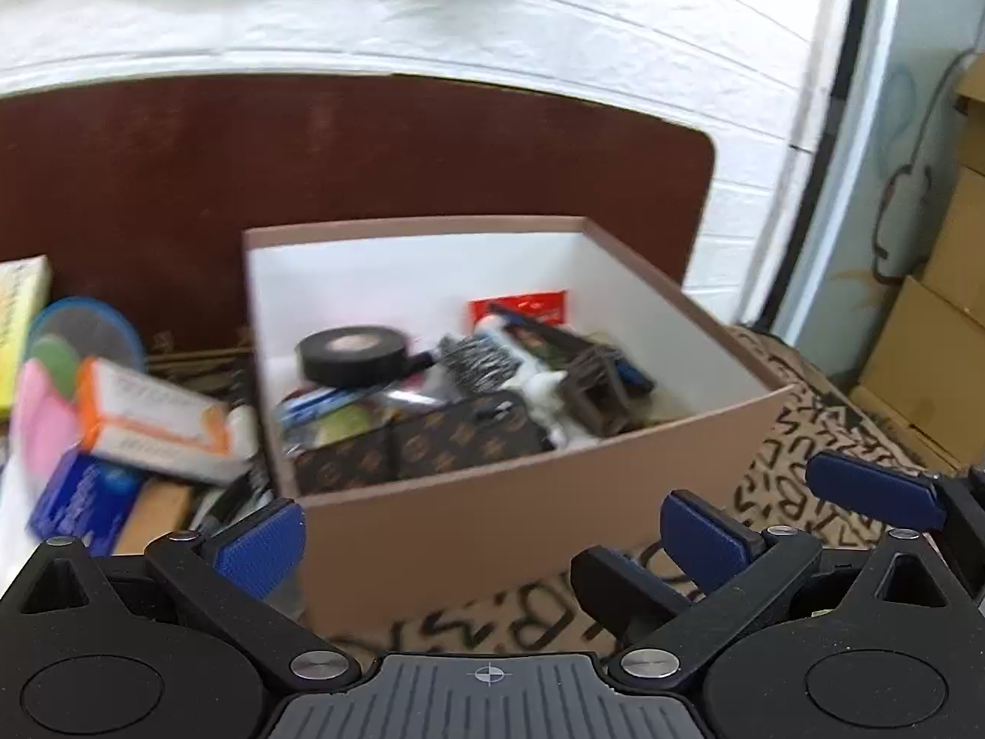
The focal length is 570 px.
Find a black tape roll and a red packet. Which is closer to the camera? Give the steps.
Black tape roll: at (359, 356), depth ≈ 35.2 cm
Red packet: at (551, 299), depth ≈ 53.3 cm
Comparison: 35.2 < 53.3
Closer to the camera: black tape roll
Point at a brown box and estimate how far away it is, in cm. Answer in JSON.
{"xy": [396, 550], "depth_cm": 23.5}
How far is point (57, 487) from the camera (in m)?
0.23
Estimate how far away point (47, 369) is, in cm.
27.3
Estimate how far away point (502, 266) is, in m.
0.49
